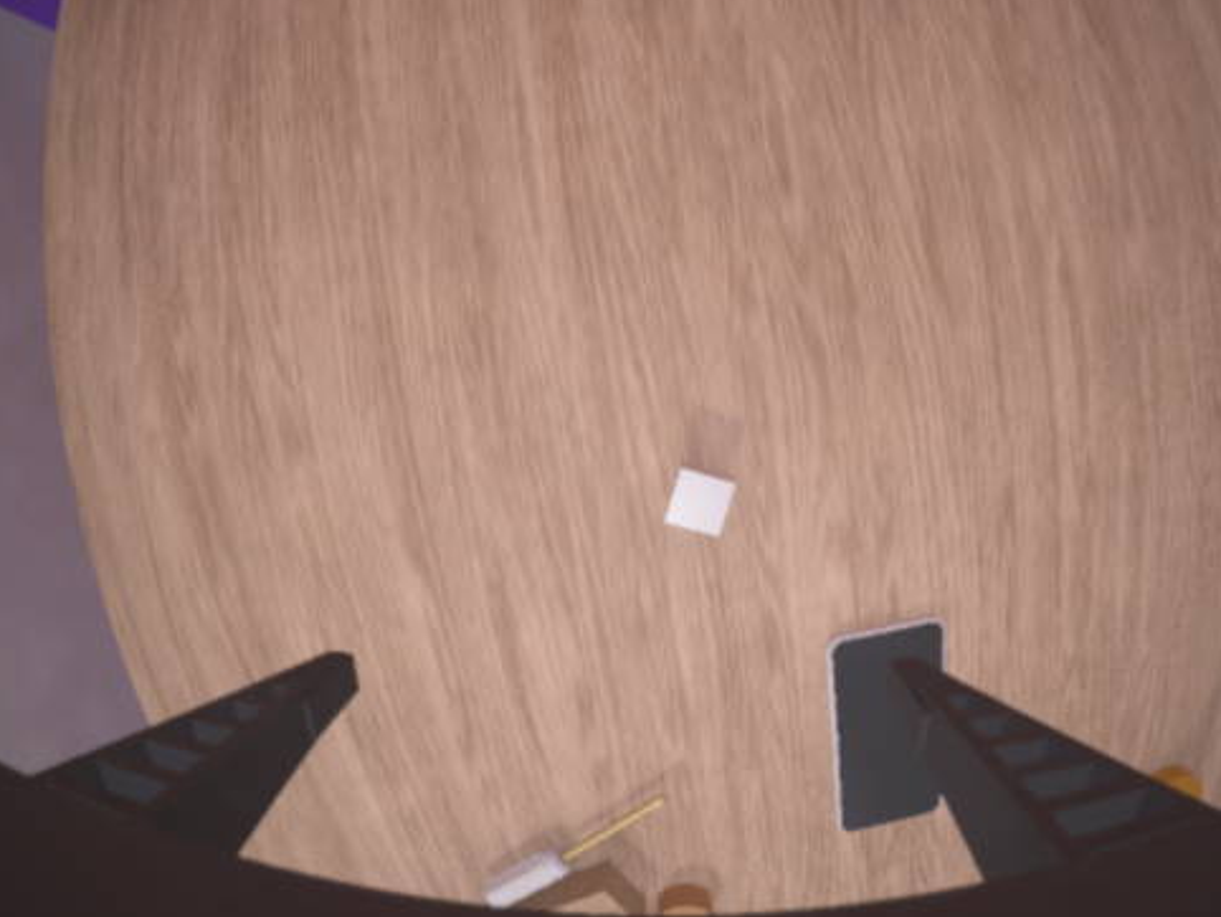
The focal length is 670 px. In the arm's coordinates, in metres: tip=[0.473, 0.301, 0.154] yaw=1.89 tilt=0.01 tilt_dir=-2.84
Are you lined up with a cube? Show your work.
Cube: at (700, 497)
Going straight down, the gripper lands at: (647, 472)
Gap right in the picture ≈ 0.026 m
Gap up in the picture ≈ -0.007 m
Picture right, in the arm's axes = (cos(yaw), sin(yaw)) = (cos(1.89), sin(1.89)) = (-0.314, 0.949)
Picture up, in the arm's axes = (-sin(yaw), cos(yaw)) = (-0.949, -0.314)
Move = gap right × picture right + gap up × picture up = 0.026 × (-0.314, 0.949) + (-0.007) × (-0.949, -0.314) = (-0.002, 0.027) m
New position = tip + move = (0.473, 0.301) + (-0.002, 0.027) = (0.471, 0.328) m
Distance to move = √((-0.002)² + 0.027²) = 0.027 m
Lined up (within 0.02 m)? 0.027 ≥ 0.02, so no
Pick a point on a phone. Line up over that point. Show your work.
Phone: at (870, 730)
Going straight down, the gripper lands at: (647, 472)
Gap right in the picture ≈ 0.131 m
Gap up in the picture ≈ -0.155 m
Picture right, in the arm's axes = (cos(yaw), sin(yaw)) = (cos(1.89), sin(1.89)) = (-0.314, 0.949)
Picture up, in the arm's axes = (-sin(yaw), cos(yaw)) = (-0.949, -0.314)
Move = gap right × picture right + gap up × picture up = 0.131 × (-0.314, 0.949) + (-0.155) × (-0.949, -0.314) = (0.106, 0.173) m
New position = tip + move = (0.473, 0.301) + (0.106, 0.173) = (0.579, 0.474) m
Distance to move = √(0.106² + 0.173²) = 0.203 m
Lined up before moving (within 0.02 m)? 0.203 ≥ 0.02, so no
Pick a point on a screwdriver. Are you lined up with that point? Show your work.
Screwdriver: at (550, 862)
Going straight down, the gripper lands at: (647, 472)
Gap right in the picture ≈ -0.063 m
Gap up in the picture ≈ -0.248 m
Picture right, in the arm's axes = (cos(yaw), sin(yaw)) = (cos(1.89), sin(1.89)) = (-0.314, 0.949)
Picture up, in the arm's axes = (-sin(yaw), cos(yaw)) = (-0.949, -0.314)
Move = gap right × picture right + gap up × picture up = -0.063 × (-0.314, 0.949) + (-0.248) × (-0.949, -0.314) = (0.255, 0.018) m
New position = tip + move = (0.473, 0.301) + (0.255, 0.018) = (0.728, 0.319) m
Distance to move = √(0.255² + 0.018²) = 0.256 m
Lined up (within 0.02 m)? 0.256 ≥ 0.02, so no
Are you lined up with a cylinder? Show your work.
Cylinder: at (685, 900)
Going straight down, the gripper lands at: (647, 472)
Gap right in the picture ≈ 0.023 m
Gap up in the picture ≈ -0.285 m
Picture right, in the arm's axes = (cos(yaw), sin(yaw)) = (cos(1.89), sin(1.89)) = (-0.314, 0.949)
Picture up, in the arm's axes = (-sin(yaw), cos(yaw)) = (-0.949, -0.314)
Move = gap right × picture right + gap up × picture up = 0.023 × (-0.314, 0.949) + (-0.285) × (-0.949, -0.314) = (0.263, 0.111) m
New position = tip + move = (0.473, 0.301) + (0.263, 0.111) = (0.736, 0.412) m
Distance to move = √(0.263² + 0.111²) = 0.285 m
Lined up (within 0.02 m)? 0.285 ≥ 0.02, so no
